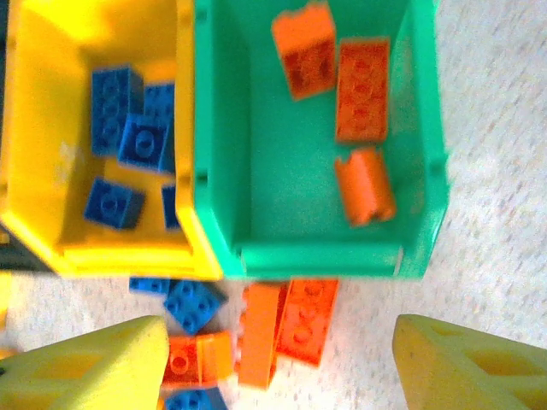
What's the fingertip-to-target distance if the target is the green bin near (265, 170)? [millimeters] 161
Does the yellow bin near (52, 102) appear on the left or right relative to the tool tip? left
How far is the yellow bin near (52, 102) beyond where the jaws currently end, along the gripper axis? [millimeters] 159
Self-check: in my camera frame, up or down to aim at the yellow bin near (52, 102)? up
